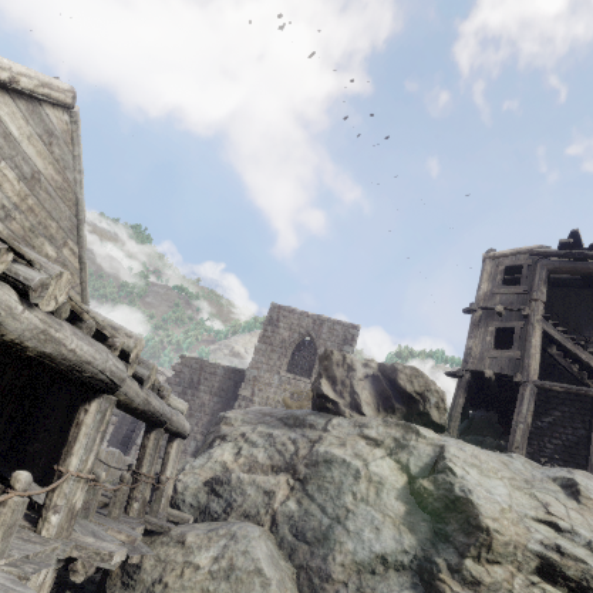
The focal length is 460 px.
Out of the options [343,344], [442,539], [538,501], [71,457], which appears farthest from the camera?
[343,344]

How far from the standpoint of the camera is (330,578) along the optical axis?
901 centimetres

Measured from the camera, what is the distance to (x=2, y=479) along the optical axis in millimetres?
8008

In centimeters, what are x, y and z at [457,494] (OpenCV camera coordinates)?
(337, 414, 908)

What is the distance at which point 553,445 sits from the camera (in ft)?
52.0

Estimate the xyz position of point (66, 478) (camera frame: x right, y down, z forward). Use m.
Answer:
(-2.80, 2.27, 5.84)

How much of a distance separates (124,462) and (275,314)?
11988 mm

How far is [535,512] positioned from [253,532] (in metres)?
6.03

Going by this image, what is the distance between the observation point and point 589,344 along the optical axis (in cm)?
1704

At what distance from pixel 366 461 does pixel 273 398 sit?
16.8m

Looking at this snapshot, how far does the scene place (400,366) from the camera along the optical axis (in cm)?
1335

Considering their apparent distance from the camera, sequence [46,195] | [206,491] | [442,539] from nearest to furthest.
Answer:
1. [46,195]
2. [442,539]
3. [206,491]

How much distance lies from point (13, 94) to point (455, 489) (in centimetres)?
1028

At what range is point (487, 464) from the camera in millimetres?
10041

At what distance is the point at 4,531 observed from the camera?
4.52 meters

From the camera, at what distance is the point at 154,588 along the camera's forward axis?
27.9 ft

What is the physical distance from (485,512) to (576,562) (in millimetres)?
1929

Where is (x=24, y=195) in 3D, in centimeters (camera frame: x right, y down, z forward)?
(-423, -156, 767)

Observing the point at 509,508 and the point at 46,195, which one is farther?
the point at 509,508

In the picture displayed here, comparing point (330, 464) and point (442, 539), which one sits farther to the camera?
point (330, 464)

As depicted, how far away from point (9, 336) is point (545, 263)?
59.1 ft

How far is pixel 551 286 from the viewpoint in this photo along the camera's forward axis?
18.9 metres
